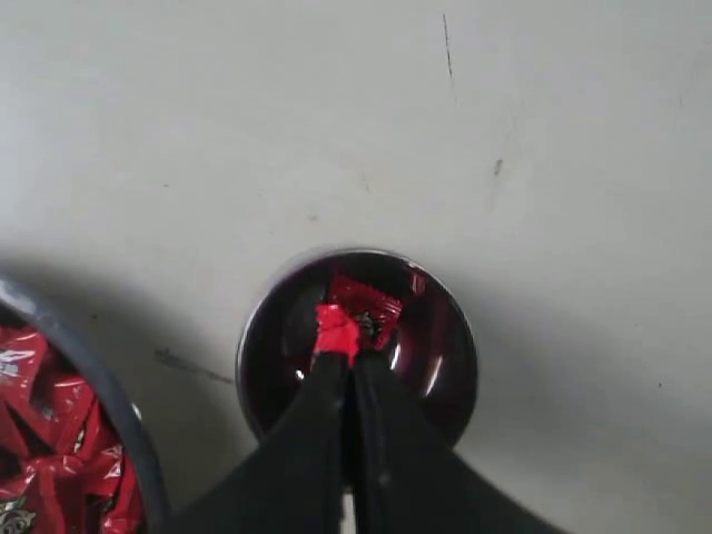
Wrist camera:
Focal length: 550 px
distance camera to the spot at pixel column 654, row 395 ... 237 millimeters
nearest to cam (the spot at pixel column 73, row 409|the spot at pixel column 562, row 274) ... the spot at pixel column 73, row 409
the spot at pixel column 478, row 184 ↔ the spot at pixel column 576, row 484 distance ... 132 millimeters
